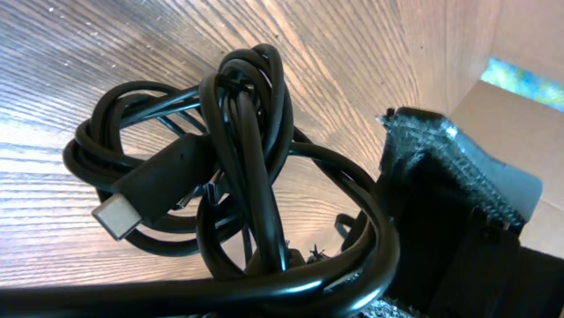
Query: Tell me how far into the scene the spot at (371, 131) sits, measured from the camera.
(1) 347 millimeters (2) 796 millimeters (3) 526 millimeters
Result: (3) 526 millimeters
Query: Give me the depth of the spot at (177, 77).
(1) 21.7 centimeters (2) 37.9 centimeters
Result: (1) 21.7 centimeters
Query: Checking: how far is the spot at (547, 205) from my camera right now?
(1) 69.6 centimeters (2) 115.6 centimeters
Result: (1) 69.6 centimeters
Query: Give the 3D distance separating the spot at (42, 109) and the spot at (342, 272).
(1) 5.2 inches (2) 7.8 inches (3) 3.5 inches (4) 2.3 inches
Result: (2) 7.8 inches
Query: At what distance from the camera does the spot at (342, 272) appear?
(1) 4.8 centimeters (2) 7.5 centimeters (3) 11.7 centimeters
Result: (2) 7.5 centimeters
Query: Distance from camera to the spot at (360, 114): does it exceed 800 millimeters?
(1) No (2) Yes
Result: (1) No
